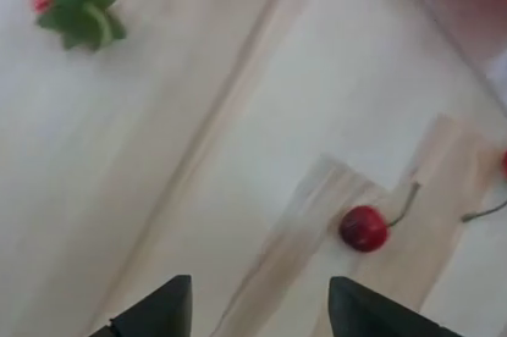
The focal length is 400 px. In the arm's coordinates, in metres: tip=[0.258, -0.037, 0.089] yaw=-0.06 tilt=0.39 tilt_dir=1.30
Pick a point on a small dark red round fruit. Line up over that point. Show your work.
Small dark red round fruit: pixel (364, 225)
Spot straight below the gripper: (231, 268)
Offset right in the image ≈ 0.061 m
Offset up in the image ≈ 0.022 m
Image right, in the arm's axes = (cos(yaw), sin(yaw)) = (cos(-0.06), sin(-0.06)) = (0.998, -0.060)
Image up, in the arm's axes = (-sin(yaw), cos(yaw)) = (0.060, 0.998)
Move = offset right × image right + offset up × image up = 0.061 × (0.998, -0.060) + 0.022 × (0.060, 0.998) = (0.062, 0.018) m
Goal = tip + move = (0.258, -0.037) + (0.062, 0.018) = (0.320, -0.019) m
Distance to move = √(0.062² + 0.018²) = 0.065 m
Lined up already (within 0.02 m)? 0.065 ≥ 0.02, so no
